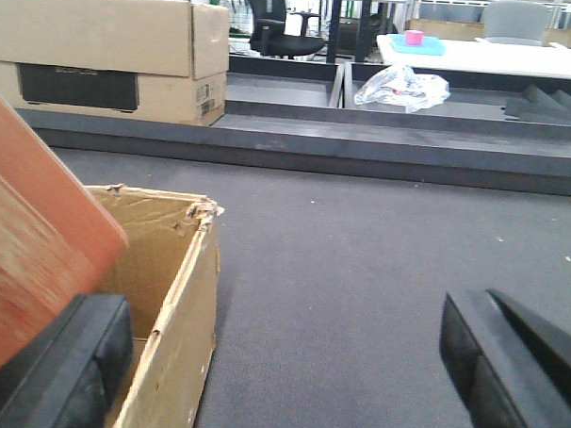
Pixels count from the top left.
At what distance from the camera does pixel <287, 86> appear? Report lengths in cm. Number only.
162.4
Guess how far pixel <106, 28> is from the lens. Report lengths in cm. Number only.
83.5
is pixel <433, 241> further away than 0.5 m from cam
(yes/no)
Yes.
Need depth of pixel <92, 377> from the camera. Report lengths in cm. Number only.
8.4
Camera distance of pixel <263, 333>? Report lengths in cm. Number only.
55.4
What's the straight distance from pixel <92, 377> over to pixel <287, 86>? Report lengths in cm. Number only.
161.4
